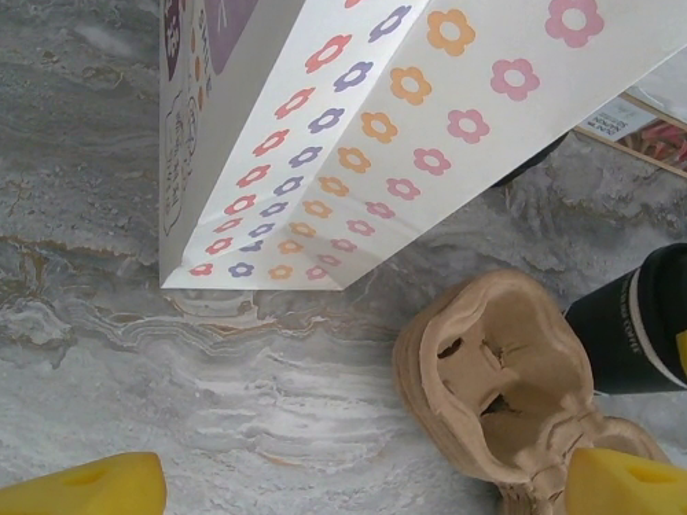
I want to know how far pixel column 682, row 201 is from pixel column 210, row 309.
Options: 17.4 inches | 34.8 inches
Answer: 17.4 inches
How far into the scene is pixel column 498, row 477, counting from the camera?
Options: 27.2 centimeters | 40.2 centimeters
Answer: 27.2 centimeters
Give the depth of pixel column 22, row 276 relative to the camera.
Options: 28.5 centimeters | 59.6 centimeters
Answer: 28.5 centimeters
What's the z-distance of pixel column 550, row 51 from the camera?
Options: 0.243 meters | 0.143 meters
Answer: 0.143 meters
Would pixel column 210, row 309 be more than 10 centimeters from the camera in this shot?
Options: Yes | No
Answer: Yes
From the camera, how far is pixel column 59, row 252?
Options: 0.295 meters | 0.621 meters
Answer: 0.295 meters
